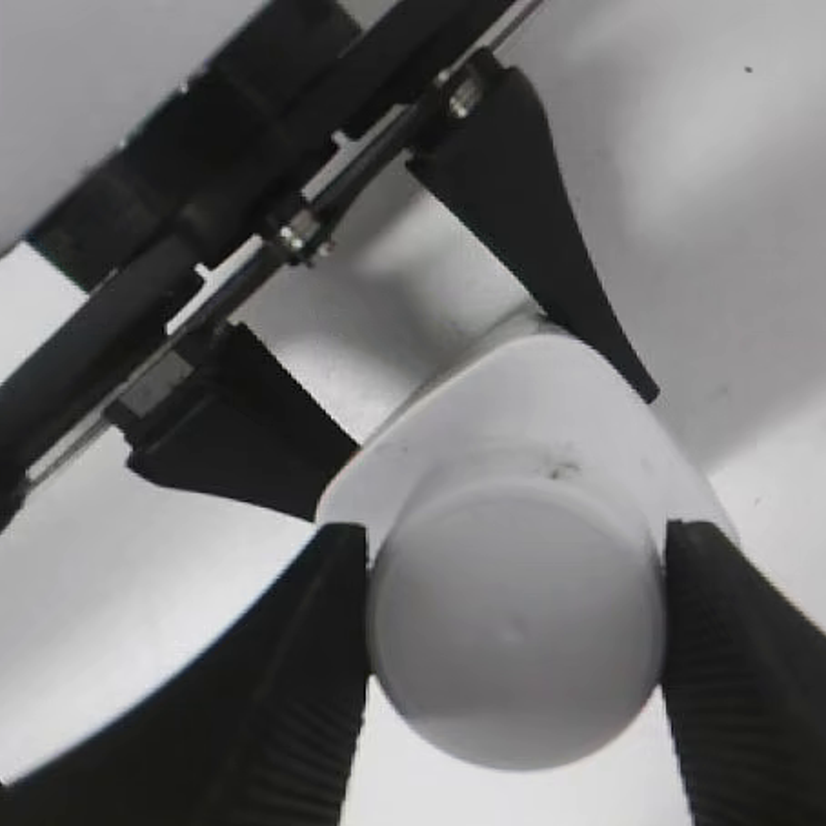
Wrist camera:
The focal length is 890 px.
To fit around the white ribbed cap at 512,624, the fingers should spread 3.5 cm.
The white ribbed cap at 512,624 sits 10.7 cm from the camera.
